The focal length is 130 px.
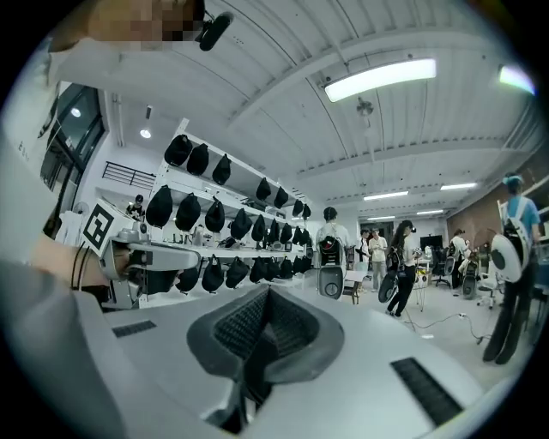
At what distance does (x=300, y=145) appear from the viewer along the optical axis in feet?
6.97

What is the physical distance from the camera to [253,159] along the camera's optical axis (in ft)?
8.62

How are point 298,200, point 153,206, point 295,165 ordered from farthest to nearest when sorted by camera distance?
point 295,165 → point 298,200 → point 153,206

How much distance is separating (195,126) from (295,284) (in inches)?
113.40

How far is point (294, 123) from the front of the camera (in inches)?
65.52

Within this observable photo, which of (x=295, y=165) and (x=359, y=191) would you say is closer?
(x=295, y=165)

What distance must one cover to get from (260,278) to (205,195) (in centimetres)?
85.8

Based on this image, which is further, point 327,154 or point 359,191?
point 359,191

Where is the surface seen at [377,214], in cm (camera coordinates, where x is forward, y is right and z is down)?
(431.5, 409.6, -23.4)

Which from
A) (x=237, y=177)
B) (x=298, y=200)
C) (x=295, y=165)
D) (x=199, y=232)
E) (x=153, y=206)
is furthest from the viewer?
(x=295, y=165)

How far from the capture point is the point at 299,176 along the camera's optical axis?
2.99m

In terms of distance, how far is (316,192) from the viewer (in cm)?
397.0

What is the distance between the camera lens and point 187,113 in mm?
1409

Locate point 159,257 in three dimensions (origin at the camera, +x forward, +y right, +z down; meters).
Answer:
(0.141, -0.155, 0.051)

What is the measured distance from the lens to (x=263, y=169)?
116.75 inches

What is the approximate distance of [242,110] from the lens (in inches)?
54.26

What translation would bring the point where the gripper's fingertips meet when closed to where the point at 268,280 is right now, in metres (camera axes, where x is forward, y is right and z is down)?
(1.212, -0.048, 0.594)

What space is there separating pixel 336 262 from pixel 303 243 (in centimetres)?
54.9

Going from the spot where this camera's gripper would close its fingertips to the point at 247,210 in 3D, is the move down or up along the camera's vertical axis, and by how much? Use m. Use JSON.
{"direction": "up", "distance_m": 0.146}

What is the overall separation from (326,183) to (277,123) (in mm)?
2211

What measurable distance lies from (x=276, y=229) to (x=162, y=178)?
111.9 cm

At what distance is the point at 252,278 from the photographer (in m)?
1.17

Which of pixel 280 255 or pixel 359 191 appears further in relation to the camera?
pixel 359 191

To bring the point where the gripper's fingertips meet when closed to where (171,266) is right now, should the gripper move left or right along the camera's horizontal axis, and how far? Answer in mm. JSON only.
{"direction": "left", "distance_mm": 136}

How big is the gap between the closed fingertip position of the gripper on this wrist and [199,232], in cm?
88.7

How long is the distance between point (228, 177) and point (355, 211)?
16.523ft

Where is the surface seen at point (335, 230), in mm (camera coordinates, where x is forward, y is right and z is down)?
(1575, 809, 123)
